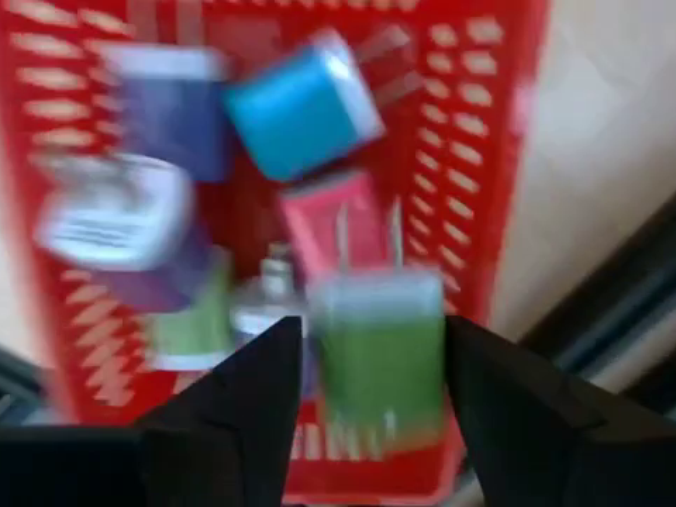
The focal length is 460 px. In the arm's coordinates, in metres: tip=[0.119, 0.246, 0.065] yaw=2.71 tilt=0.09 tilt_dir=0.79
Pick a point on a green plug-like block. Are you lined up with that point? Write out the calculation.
Green plug-like block: at (375, 359)
Where the gripper would land: (371, 333)
Offset right in the image ≈ 0.000 m
Offset up in the image ≈ 0.004 m
Image right, in the arm's axes = (cos(yaw), sin(yaw)) = (cos(2.71), sin(2.71)) = (-0.908, 0.418)
Image up, in the arm's axes = (-sin(yaw), cos(yaw)) = (-0.418, -0.908)
Move = offset right × image right + offset up × image up = 0.000 × (-0.908, 0.418) + 0.004 × (-0.418, -0.908) = (-0.002, -0.004) m
Target = tip + move = (0.119, 0.246) + (-0.002, -0.004) = (0.117, 0.242) m
Length of the move = √((-0.002)² + (-0.004)²) = 0.004 m
Lined up (within 0.02 m)? 0.004 < 0.02, so yes
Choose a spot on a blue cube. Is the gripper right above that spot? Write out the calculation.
Blue cube: at (304, 106)
Where the gripper would land: (371, 333)
Offset right in the image ≈ -0.017 m
Offset up in the image ≈ 0.047 m
Image right, in the arm's axes = (cos(yaw), sin(yaw)) = (cos(2.71), sin(2.71)) = (-0.908, 0.418)
Image up, in the arm's axes = (-sin(yaw), cos(yaw)) = (-0.418, -0.908)
Move = offset right × image right + offset up × image up = -0.017 × (-0.908, 0.418) + 0.047 × (-0.418, -0.908) = (-0.004, -0.050) m
Target = tip + move = (0.119, 0.246) + (-0.004, -0.050) = (0.115, 0.196) m
Length of the move = √((-0.004)² + (-0.050)²) = 0.050 m
Lined up (within 0.02 m)? 0.050 ≥ 0.02, so no
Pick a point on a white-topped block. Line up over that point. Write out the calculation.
White-topped block: at (107, 218)
Where the gripper would land: (371, 333)
Offset right in the image ≈ -0.063 m
Offset up in the image ≈ 0.025 m
Image right, in the arm's axes = (cos(yaw), sin(yaw)) = (cos(2.71), sin(2.71)) = (-0.908, 0.418)
Image up, in the arm's axes = (-sin(yaw), cos(yaw)) = (-0.418, -0.908)
Move = offset right × image right + offset up × image up = -0.063 × (-0.908, 0.418) + 0.025 × (-0.418, -0.908) = (0.047, -0.049) m
Target = tip + move = (0.119, 0.246) + (0.047, -0.049) = (0.166, 0.197) m
Length of the move = √(0.047² + (-0.049)²) = 0.068 m
Lined up to begin with (within 0.02 m)? 0.068 ≥ 0.02, so no
